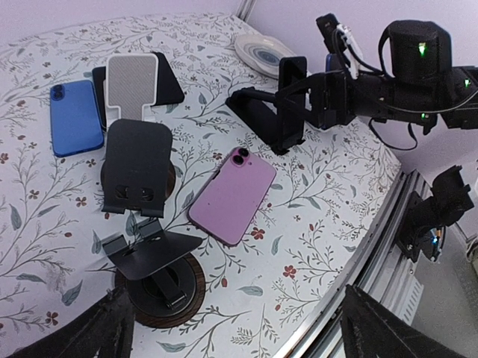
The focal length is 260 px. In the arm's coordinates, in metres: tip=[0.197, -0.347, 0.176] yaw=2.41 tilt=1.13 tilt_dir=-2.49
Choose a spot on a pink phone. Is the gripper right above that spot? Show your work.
Pink phone: pixel (222, 210)
Going straight down, the gripper lands at: (176, 323)
Error right in the image ~ 0.043 m
Error up in the image ~ 0.134 m
Image right, in the arm's axes = (cos(yaw), sin(yaw)) = (cos(2.41), sin(2.41)) = (-0.744, 0.668)
Image up, in the arm's axes = (-sin(yaw), cos(yaw)) = (-0.668, -0.744)
Move = error right * image right + error up * image up = 0.043 * (-0.744, 0.668) + 0.134 * (-0.668, -0.744) = (-0.122, -0.071) m
Goal = tip + move = (0.197, -0.347) + (-0.122, -0.071) = (0.075, -0.418) m
Length of the move = sqrt((-0.122)**2 + (-0.071)**2) = 0.141 m
Lined up (within 0.02 m)? 0.141 >= 0.02, so no
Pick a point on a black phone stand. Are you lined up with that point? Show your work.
Black phone stand: pixel (135, 168)
Going straight down, the gripper lands at: (176, 323)
Error right in the image ~ -0.066 m
Error up in the image ~ 0.142 m
Image right, in the arm's axes = (cos(yaw), sin(yaw)) = (cos(2.41), sin(2.41)) = (-0.744, 0.668)
Image up, in the arm's axes = (-sin(yaw), cos(yaw)) = (-0.668, -0.744)
Move = error right * image right + error up * image up = -0.066 * (-0.744, 0.668) + 0.142 * (-0.668, -0.744) = (-0.046, -0.150) m
Goal = tip + move = (0.197, -0.347) + (-0.046, -0.150) = (0.151, -0.497) m
Length of the move = sqrt((-0.046)**2 + (-0.150)**2) = 0.157 m
Lined up (within 0.02 m)? 0.157 >= 0.02, so no
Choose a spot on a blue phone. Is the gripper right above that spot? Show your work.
Blue phone: pixel (77, 133)
Going straight down, the gripper lands at: (176, 323)
Error right in the image ~ -0.163 m
Error up in the image ~ 0.201 m
Image right, in the arm's axes = (cos(yaw), sin(yaw)) = (cos(2.41), sin(2.41)) = (-0.744, 0.668)
Image up, in the arm's axes = (-sin(yaw), cos(yaw)) = (-0.668, -0.744)
Move = error right * image right + error up * image up = -0.163 * (-0.744, 0.668) + 0.201 * (-0.668, -0.744) = (-0.013, -0.258) m
Goal = tip + move = (0.197, -0.347) + (-0.013, -0.258) = (0.184, -0.605) m
Length of the move = sqrt((-0.013)**2 + (-0.258)**2) = 0.258 m
Lined up (within 0.02 m)? 0.258 >= 0.02, so no
